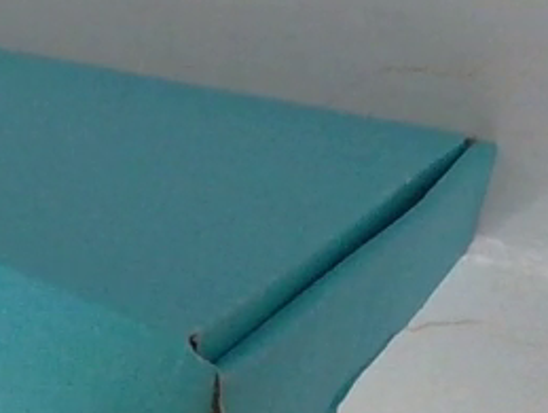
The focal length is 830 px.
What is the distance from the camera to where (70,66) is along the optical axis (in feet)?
0.773

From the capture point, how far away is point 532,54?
190mm

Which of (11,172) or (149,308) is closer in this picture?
(149,308)

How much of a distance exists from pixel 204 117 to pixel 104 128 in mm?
29

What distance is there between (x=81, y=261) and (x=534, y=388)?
0.145 m

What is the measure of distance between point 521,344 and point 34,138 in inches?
4.98

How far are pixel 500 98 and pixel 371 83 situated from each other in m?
0.029

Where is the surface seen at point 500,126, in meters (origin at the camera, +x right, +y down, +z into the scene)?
(0.049, -0.018, 0.197)

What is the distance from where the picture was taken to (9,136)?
0.514ft

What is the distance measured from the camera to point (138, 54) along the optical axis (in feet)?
0.759

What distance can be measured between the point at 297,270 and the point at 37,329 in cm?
3.7

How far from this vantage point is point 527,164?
0.648ft

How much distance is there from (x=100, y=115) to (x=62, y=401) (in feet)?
0.336

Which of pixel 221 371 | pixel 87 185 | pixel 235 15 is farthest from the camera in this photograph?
pixel 235 15

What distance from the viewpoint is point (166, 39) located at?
226 millimetres

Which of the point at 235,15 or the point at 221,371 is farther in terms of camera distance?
the point at 235,15

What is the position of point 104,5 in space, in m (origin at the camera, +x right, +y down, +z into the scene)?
(-0.048, -0.057, 0.231)

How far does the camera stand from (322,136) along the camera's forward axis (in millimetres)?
191

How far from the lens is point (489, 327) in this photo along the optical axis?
21.4cm

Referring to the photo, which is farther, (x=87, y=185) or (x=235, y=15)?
(x=235, y=15)

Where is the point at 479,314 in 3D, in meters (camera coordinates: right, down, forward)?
(0.048, 0.026, 0.214)

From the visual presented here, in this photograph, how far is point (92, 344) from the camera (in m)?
0.092

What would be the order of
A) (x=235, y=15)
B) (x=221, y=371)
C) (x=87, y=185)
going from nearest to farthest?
(x=221, y=371), (x=87, y=185), (x=235, y=15)
